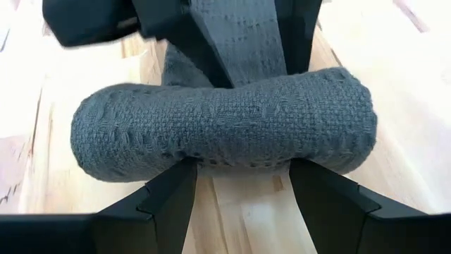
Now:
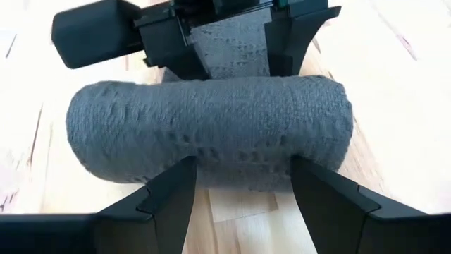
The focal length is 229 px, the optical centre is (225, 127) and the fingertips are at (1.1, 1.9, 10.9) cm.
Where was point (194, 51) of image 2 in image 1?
[193, 20]
